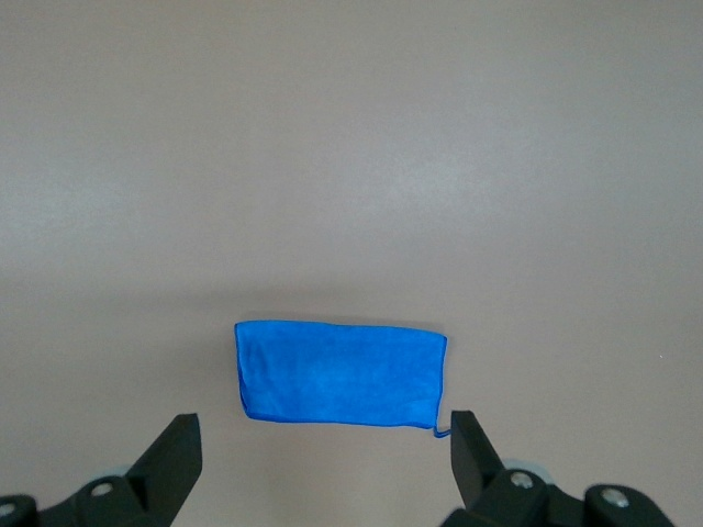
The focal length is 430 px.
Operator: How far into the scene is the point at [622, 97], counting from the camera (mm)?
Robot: 559
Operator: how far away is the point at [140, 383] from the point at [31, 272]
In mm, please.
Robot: 225
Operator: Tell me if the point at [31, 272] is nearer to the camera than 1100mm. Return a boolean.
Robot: True
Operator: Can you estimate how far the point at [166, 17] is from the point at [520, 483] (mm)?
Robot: 674
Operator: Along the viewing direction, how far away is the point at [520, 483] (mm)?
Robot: 103
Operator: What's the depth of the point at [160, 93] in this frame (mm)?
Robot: 580
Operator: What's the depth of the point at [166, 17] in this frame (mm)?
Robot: 568
